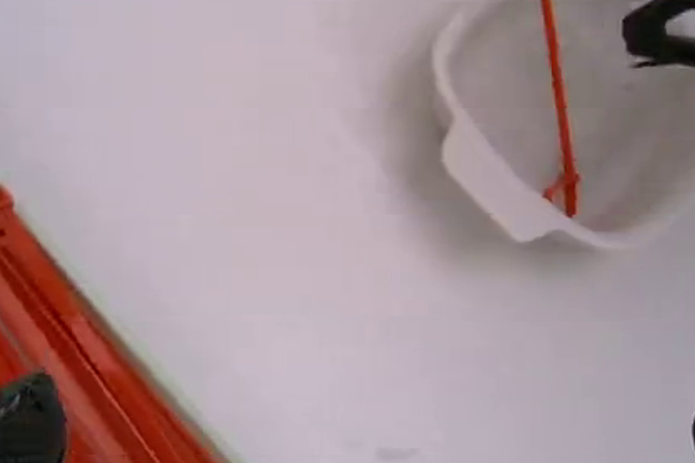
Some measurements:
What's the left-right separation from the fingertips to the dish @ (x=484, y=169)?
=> 0.04 m to the right
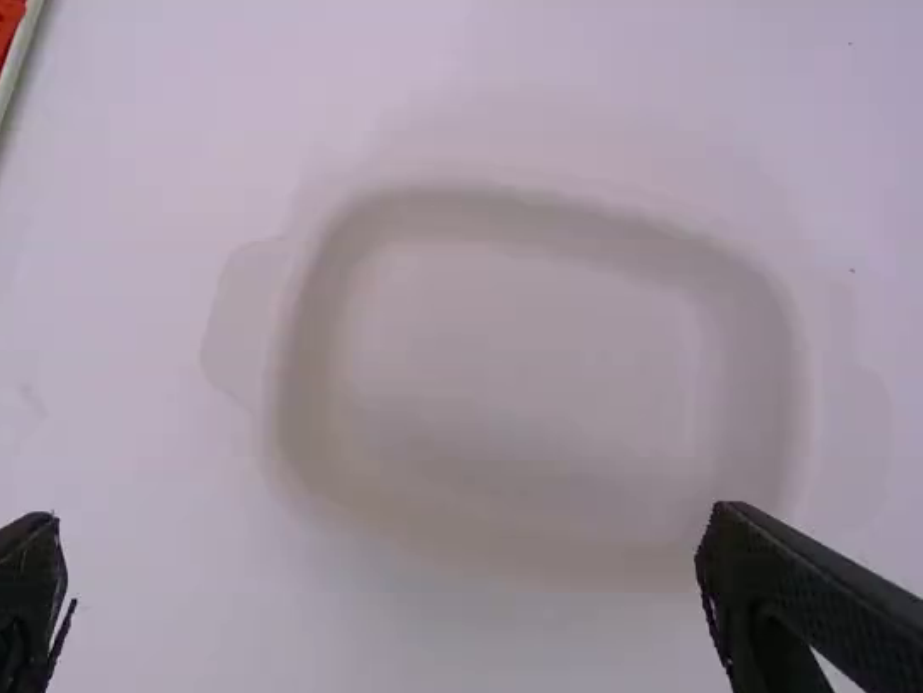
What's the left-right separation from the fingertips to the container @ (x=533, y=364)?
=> 0.06 m to the right
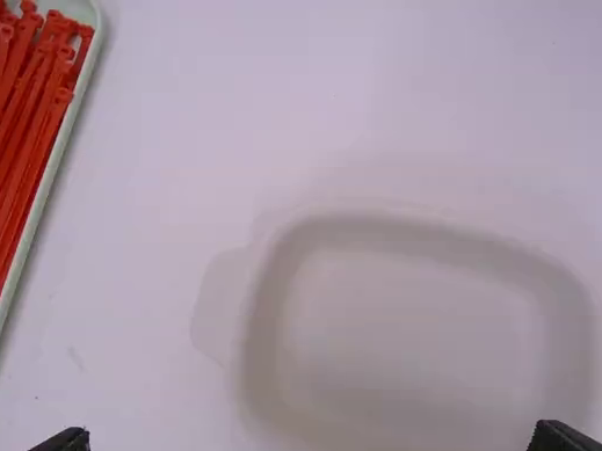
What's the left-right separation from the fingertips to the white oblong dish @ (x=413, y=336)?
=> 0.06 m to the right
